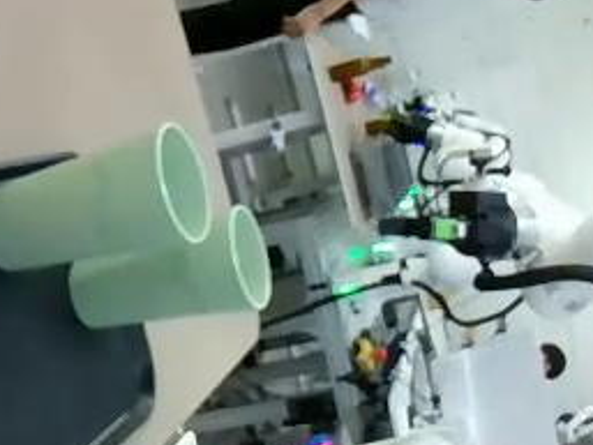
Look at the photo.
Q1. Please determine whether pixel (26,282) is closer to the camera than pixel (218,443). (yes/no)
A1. Yes

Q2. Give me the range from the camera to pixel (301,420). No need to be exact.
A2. The z-distance from the camera to pixel (301,420) is 2.4 metres.

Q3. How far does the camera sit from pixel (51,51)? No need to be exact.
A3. The camera is separated from pixel (51,51) by 0.8 metres.

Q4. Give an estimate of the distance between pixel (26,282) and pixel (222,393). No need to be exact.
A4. The distance from pixel (26,282) to pixel (222,393) is 2.2 metres.

